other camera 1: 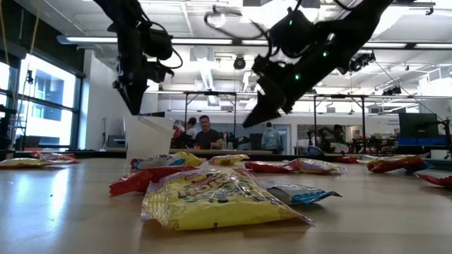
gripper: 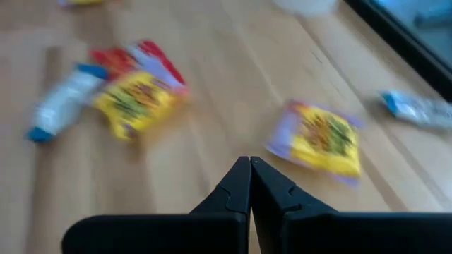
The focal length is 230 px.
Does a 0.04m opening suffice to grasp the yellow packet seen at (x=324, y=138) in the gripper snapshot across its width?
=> no
